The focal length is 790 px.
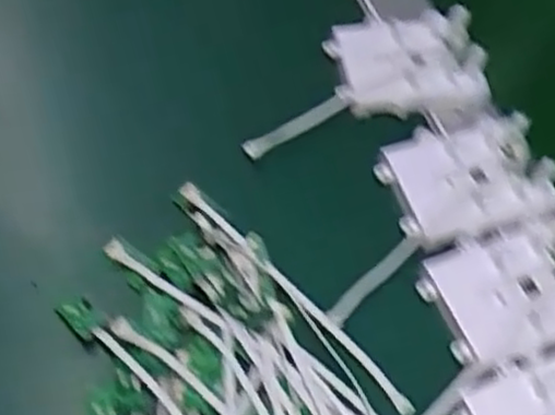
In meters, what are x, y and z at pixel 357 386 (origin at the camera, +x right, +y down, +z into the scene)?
(0.039, 0.086, 0.381)

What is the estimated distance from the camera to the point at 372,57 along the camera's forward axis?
49.1 centimetres

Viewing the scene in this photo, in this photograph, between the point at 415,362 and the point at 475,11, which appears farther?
the point at 475,11

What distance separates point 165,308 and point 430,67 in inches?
8.53

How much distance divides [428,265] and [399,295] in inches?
0.91

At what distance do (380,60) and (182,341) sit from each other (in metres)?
0.215

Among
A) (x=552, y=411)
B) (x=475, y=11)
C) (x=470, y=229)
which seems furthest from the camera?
(x=475, y=11)

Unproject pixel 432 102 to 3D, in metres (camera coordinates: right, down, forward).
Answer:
(0.091, -0.062, 0.478)

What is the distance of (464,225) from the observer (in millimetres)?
429

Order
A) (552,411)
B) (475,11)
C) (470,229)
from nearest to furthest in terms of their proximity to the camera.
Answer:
(552,411) → (470,229) → (475,11)

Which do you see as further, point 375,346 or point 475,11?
point 475,11

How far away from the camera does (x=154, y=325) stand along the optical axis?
38.7cm

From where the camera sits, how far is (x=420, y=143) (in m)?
0.449

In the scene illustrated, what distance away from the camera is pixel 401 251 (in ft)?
1.372

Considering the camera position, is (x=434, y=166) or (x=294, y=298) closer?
(x=294, y=298)

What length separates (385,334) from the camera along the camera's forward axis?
1.299 ft

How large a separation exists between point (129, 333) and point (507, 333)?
185 millimetres

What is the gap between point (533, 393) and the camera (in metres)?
0.381

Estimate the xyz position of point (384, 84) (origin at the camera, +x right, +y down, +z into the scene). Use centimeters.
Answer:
(6.2, -7.1, 47.0)

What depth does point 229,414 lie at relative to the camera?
0.360 m

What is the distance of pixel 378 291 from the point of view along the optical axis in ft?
1.338

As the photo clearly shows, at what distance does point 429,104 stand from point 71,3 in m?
0.300

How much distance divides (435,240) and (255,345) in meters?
0.114
